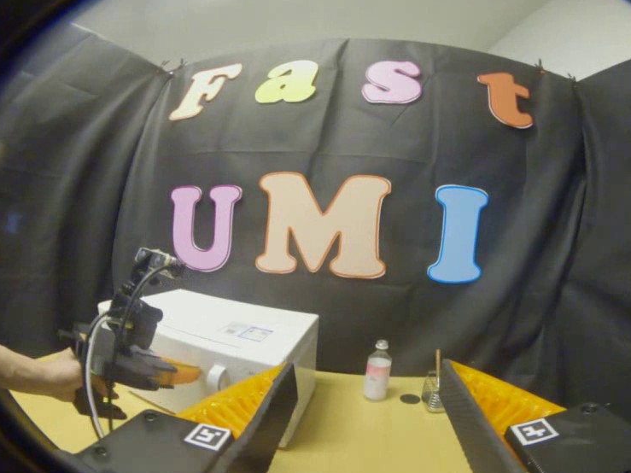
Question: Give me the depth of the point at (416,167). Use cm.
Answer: ~69.3 centimeters

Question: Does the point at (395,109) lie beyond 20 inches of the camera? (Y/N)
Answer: Y

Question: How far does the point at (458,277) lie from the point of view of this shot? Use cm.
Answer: ~66.5 centimeters

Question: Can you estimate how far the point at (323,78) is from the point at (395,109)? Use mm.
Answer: ~289 millimeters

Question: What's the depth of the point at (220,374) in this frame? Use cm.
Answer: ~36.2 centimeters

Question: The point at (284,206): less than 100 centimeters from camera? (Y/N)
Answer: Y

